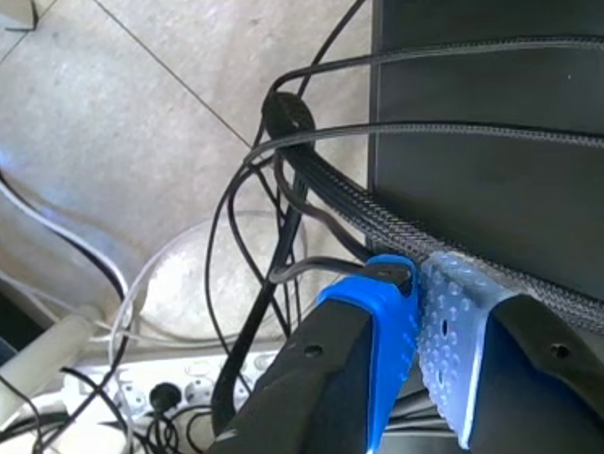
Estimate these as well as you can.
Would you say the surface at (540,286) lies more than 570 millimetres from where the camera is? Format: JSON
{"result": false}
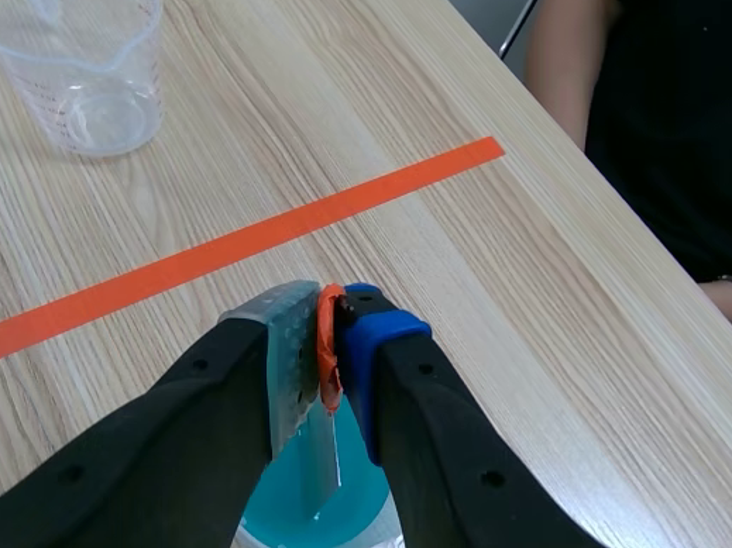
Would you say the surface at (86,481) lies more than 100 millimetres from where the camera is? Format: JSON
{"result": false}
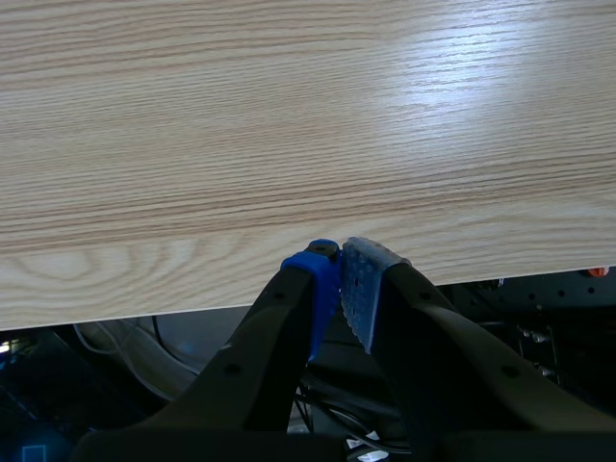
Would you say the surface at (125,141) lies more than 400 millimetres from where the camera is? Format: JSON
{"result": false}
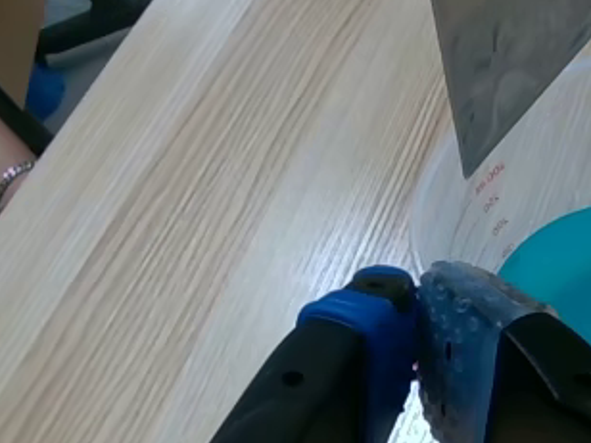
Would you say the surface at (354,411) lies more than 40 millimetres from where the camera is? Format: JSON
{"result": true}
